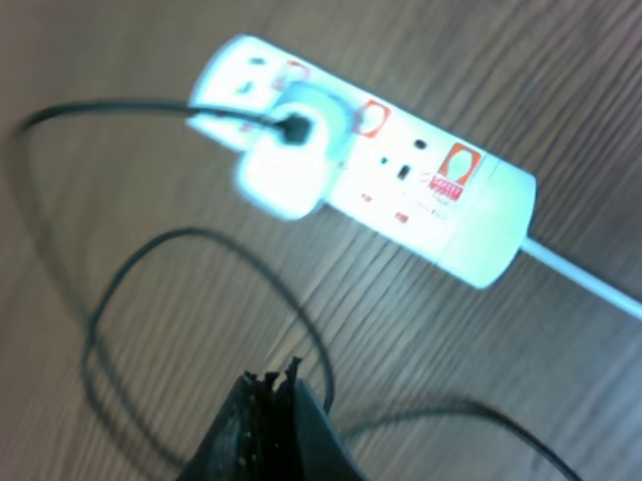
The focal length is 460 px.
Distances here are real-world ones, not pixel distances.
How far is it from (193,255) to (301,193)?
11.9 centimetres

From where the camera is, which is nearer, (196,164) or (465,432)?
(465,432)

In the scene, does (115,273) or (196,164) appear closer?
(196,164)

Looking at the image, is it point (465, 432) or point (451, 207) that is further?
point (465, 432)

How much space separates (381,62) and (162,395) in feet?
0.944

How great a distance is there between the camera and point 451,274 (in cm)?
28.5

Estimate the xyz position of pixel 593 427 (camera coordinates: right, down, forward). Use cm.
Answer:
(15.6, 10.7, 27.4)

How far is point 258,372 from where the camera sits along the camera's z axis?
323mm

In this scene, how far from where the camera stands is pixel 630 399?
26.8 centimetres

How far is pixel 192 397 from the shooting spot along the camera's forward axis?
1.113 ft

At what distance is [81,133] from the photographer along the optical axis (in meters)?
0.342

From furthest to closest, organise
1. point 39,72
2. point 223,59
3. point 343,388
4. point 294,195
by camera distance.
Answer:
point 39,72
point 343,388
point 223,59
point 294,195

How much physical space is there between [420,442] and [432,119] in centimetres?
20.4

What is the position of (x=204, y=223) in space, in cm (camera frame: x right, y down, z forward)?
(-8.4, -1.3, 32.2)

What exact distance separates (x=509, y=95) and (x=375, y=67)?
79 millimetres

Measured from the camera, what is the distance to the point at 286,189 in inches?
9.87

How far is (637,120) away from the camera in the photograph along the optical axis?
0.831 feet

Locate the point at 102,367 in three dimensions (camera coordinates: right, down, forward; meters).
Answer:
(-0.179, 0.104, 0.358)

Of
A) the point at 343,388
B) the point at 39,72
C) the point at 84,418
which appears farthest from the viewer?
the point at 84,418

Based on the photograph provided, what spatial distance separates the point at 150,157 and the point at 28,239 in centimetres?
14.2

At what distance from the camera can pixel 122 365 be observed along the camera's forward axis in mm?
353

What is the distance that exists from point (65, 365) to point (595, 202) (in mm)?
404

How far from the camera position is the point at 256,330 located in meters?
0.320
